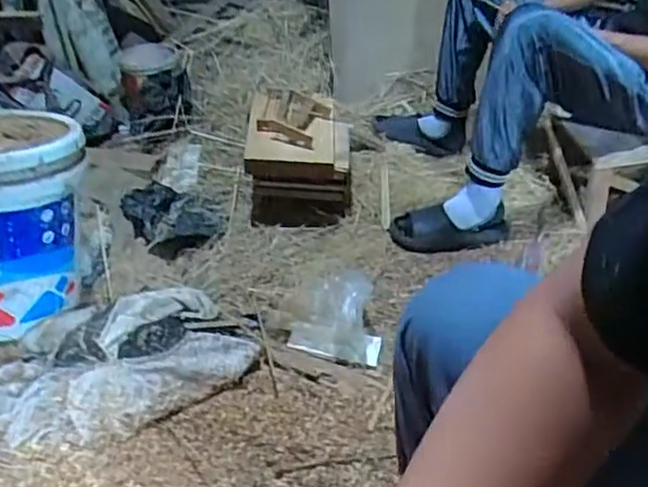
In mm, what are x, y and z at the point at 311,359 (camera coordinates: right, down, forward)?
(-21, 198, 1088)

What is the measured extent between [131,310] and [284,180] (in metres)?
0.437

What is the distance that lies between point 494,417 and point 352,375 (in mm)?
734

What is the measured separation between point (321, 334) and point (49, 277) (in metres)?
0.487

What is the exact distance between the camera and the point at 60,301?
3.677 feet

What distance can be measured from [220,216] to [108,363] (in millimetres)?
513

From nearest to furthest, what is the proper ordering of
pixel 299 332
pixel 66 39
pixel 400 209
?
pixel 299 332
pixel 400 209
pixel 66 39

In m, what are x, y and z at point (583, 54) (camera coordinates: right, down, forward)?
(0.458, -0.333, 1.122)

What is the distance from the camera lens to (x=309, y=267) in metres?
1.313

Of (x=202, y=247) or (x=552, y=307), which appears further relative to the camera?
(x=202, y=247)

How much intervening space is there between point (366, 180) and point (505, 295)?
109.7 cm

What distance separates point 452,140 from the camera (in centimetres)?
168.2

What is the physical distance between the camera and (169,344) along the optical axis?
101.8cm

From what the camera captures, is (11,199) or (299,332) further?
(299,332)

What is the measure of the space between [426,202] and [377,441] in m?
0.663

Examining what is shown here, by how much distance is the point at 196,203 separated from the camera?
57.30 inches

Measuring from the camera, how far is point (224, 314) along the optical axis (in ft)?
3.724

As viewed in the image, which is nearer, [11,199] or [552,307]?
[552,307]

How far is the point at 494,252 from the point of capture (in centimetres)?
136.3

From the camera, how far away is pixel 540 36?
105.5 cm

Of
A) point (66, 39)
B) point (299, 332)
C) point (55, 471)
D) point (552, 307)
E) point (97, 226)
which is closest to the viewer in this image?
point (552, 307)

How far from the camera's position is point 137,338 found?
3.312ft

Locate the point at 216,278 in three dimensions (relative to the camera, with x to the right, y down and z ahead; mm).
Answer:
(-207, 68, 1225)
